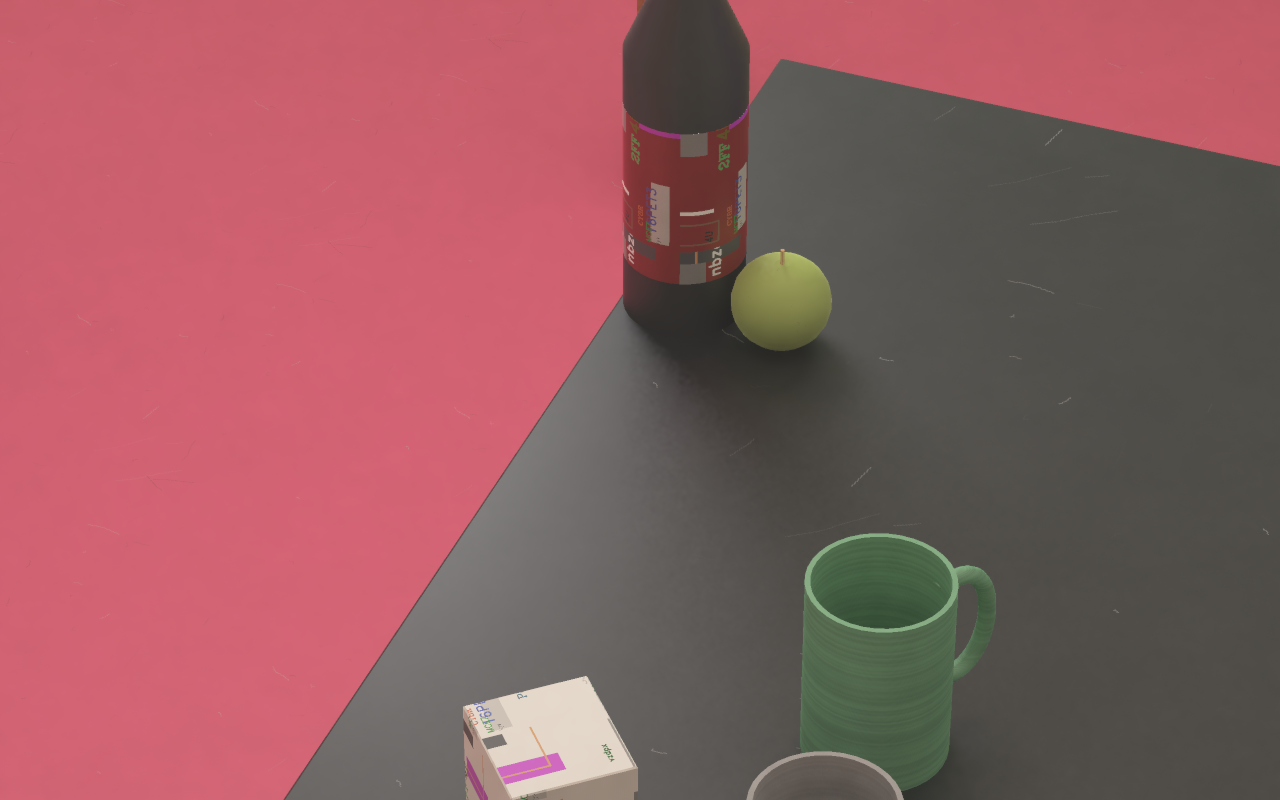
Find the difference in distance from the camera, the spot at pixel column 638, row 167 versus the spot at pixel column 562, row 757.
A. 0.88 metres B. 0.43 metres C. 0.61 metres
B.
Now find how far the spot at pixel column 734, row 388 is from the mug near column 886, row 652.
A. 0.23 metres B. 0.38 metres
B.
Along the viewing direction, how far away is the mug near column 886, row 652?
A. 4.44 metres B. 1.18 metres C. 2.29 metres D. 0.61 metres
C.
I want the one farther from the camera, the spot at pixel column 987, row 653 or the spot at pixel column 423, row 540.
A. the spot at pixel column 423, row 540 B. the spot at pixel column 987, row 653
A.
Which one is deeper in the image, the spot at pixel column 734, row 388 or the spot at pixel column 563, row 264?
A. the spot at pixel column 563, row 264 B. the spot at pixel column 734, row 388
A.
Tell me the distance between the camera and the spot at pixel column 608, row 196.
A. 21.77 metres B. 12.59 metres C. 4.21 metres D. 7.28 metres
C.
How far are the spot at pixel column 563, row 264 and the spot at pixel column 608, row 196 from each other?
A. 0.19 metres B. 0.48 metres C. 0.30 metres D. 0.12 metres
D.
